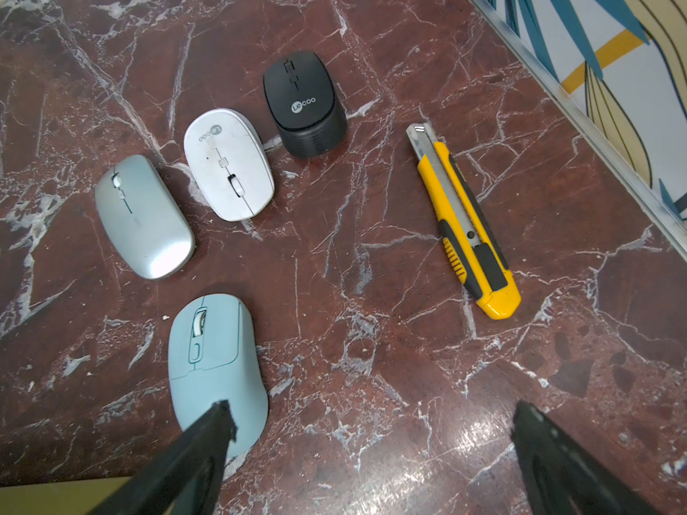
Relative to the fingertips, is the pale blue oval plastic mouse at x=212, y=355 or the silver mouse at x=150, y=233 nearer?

The pale blue oval plastic mouse

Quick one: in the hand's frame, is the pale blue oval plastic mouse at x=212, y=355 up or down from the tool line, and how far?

Down by 6.0 cm

